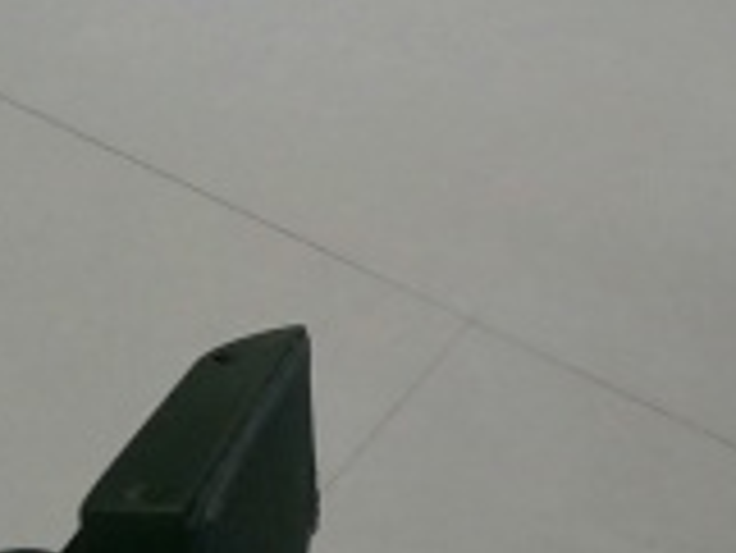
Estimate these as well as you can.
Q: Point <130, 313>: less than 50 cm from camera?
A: yes
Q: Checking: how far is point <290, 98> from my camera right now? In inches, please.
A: 9.7 in.
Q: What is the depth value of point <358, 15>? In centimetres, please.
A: Approximately 26.3 cm.
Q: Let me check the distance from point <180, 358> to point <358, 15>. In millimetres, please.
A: My estimate is 110 mm.
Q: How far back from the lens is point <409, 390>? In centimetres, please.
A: Point <409, 390> sits about 18.0 cm away.
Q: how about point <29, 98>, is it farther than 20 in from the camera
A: no
